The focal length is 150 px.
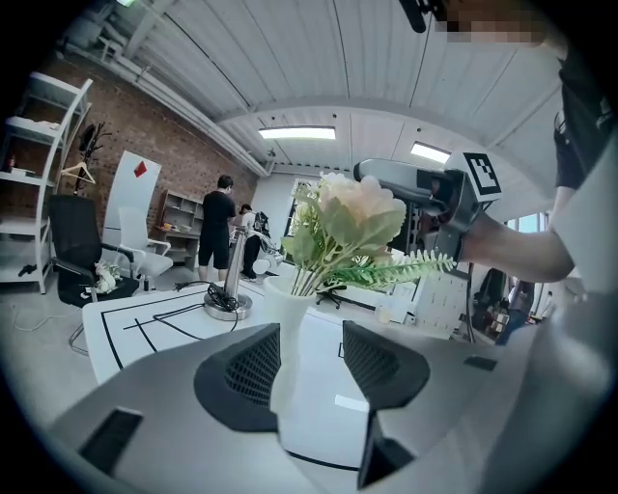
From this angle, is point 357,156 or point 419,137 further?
point 357,156

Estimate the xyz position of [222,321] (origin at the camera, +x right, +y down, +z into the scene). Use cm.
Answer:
(-23.1, 19.2, 32.3)

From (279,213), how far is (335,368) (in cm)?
364.7

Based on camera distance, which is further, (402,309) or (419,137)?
(402,309)

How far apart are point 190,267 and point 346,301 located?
329.9 cm

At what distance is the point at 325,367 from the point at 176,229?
2728 mm

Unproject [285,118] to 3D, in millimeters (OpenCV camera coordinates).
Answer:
(-407, -2091, 1836)

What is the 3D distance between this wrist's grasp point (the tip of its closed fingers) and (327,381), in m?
0.248

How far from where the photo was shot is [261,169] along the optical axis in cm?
312.1

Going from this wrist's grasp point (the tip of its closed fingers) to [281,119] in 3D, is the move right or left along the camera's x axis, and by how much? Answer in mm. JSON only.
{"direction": "left", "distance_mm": 484}

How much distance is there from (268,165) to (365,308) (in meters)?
4.215

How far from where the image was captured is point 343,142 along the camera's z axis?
2.146 m

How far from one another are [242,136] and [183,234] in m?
2.305

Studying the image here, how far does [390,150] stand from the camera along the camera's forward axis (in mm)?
1960

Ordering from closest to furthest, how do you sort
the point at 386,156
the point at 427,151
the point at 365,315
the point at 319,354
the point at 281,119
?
the point at 319,354
the point at 427,151
the point at 281,119
the point at 386,156
the point at 365,315

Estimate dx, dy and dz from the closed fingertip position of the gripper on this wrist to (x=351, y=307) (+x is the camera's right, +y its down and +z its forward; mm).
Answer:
(867, 1195, 2802)

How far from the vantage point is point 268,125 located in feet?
6.794

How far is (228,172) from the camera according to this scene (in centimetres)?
279.3

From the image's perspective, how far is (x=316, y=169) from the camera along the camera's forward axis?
3.234m

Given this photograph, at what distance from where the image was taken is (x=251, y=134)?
93.57 inches

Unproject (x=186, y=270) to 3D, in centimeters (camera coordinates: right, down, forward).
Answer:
(-230.0, 40.5, 220.3)

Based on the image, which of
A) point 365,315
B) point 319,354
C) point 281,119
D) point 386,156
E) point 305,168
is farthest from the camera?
point 305,168

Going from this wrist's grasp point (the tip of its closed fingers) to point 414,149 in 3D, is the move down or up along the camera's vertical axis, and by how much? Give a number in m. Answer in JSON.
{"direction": "up", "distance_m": 1.270}

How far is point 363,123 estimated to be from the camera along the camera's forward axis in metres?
1.589

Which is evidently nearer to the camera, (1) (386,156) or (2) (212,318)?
(2) (212,318)

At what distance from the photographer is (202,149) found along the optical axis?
6.625ft

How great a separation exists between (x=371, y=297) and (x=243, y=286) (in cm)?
308.9
